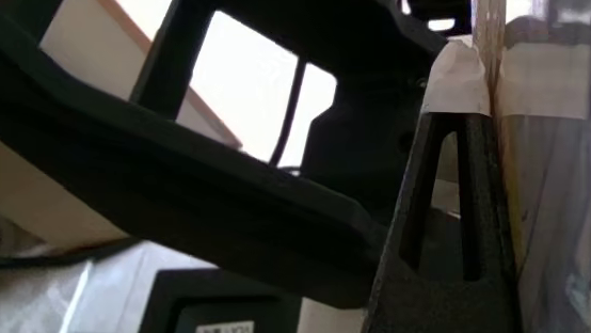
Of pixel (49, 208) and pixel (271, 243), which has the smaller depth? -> pixel (271, 243)
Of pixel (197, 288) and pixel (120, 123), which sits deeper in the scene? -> pixel (197, 288)
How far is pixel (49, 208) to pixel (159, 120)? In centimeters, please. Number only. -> 155.4
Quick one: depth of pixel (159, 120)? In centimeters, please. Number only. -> 15.7
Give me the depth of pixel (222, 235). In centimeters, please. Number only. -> 17.8
